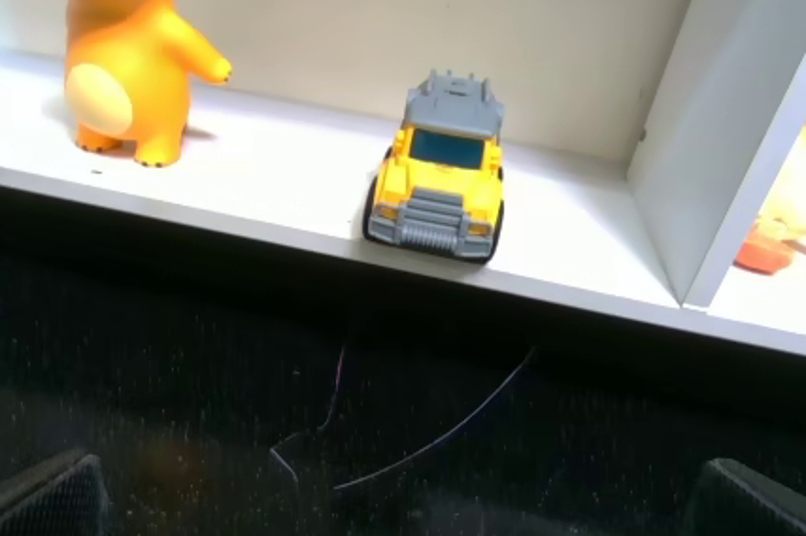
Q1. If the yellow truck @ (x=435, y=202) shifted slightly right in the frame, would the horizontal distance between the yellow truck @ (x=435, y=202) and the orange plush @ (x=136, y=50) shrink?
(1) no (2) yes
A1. (1)

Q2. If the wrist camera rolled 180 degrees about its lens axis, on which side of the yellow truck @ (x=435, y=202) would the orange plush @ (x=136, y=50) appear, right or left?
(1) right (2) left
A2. (1)

